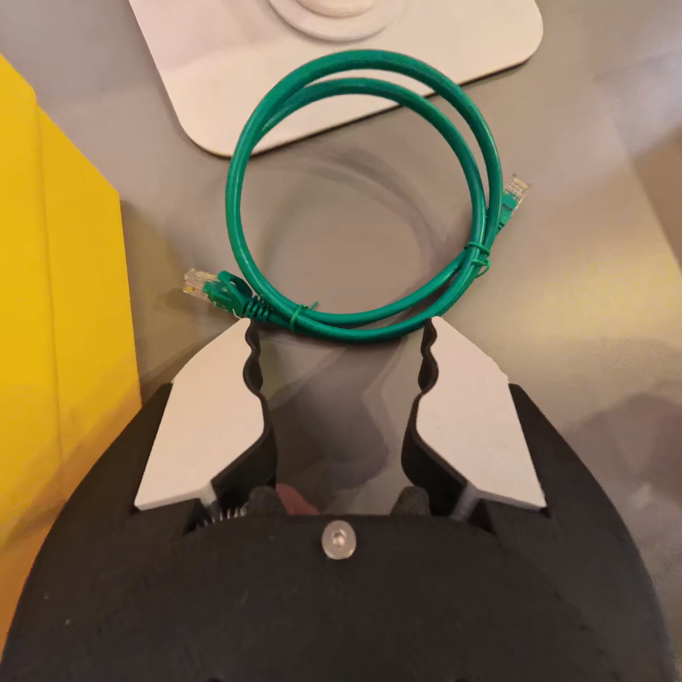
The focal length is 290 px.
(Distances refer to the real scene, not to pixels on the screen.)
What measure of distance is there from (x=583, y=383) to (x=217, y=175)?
0.229 m

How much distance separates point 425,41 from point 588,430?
0.240 metres

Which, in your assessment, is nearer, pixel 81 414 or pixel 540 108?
pixel 81 414

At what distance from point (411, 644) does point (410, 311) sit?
0.131m

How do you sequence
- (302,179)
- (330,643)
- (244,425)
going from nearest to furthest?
1. (330,643)
2. (244,425)
3. (302,179)

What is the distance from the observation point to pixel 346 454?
0.143 m

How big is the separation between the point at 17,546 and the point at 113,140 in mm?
183

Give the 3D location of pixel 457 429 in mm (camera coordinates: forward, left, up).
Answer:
(73, -30, -23)

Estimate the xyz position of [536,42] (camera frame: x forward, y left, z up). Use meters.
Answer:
(0.175, -0.120, 0.182)

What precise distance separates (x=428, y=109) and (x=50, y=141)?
155 millimetres

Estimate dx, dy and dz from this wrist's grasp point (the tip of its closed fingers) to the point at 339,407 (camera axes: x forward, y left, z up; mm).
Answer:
(3, 1, -44)

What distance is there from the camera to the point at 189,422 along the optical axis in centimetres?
7.5

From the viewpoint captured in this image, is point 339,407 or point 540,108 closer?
point 339,407

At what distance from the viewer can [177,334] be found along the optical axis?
0.473 ft

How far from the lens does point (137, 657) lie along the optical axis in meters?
0.038

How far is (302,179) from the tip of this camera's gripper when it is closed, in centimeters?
8.3

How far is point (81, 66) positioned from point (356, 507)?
0.276 m

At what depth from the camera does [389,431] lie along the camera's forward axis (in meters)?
0.146

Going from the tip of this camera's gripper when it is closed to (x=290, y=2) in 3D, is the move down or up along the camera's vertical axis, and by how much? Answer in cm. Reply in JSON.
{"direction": "up", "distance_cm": 18.0}

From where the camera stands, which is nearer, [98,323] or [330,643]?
[330,643]

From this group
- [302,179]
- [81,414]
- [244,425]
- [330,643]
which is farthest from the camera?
[302,179]

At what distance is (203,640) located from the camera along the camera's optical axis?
0.039 meters

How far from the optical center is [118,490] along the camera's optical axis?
0.197 ft

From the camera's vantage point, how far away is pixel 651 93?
0.592 ft

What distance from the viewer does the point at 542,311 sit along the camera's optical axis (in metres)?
0.159

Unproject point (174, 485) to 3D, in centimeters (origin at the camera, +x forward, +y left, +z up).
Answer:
(6.1, 3.5, -3.1)

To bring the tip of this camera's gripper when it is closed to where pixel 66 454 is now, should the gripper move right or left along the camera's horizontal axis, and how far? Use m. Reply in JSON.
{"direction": "left", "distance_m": 0.086}
